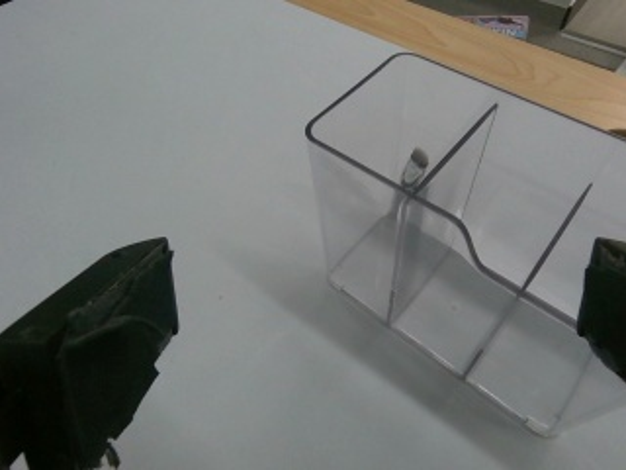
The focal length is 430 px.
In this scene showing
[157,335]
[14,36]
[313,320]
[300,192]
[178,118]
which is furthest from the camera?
[14,36]

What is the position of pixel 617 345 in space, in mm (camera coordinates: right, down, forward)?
(59, 21, 78)

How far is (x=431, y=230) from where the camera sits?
0.418ft

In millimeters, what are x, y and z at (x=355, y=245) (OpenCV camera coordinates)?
(17, 4, 173)

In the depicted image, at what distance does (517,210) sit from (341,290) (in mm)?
94

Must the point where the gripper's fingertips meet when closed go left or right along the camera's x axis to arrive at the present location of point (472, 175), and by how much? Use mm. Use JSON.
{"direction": "right", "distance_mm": 52}

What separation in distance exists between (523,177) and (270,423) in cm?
15.0

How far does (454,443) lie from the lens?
0.176m

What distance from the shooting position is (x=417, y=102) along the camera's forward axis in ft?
0.569

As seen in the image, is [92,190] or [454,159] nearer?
[454,159]

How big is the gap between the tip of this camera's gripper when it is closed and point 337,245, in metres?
0.073

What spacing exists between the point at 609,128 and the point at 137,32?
0.397 m

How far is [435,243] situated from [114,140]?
25.8cm

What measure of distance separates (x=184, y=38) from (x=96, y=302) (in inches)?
14.41

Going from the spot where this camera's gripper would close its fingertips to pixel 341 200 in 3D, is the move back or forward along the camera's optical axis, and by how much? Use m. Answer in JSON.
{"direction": "forward", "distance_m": 0.042}

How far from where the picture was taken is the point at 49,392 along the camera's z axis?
5.9cm

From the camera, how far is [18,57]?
14.87 inches

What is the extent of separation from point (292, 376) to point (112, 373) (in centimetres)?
13.9

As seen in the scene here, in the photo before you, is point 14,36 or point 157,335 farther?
point 14,36

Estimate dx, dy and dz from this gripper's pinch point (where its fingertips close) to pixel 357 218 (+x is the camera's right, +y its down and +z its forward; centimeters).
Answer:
(0.1, -1.2, 4.2)

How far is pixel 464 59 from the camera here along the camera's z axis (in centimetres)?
36.0

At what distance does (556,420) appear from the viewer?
0.171 meters

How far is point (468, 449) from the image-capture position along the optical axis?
0.573 ft

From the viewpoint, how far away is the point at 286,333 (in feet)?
0.695

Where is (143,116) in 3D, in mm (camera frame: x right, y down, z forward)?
(-124, -87, 318)

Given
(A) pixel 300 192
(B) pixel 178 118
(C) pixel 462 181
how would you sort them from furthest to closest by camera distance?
1. (B) pixel 178 118
2. (A) pixel 300 192
3. (C) pixel 462 181
